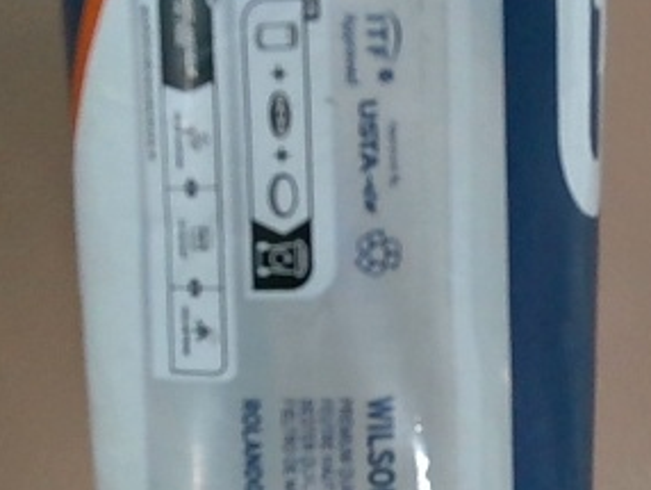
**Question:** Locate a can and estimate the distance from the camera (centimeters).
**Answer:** 340,295, 8 centimeters

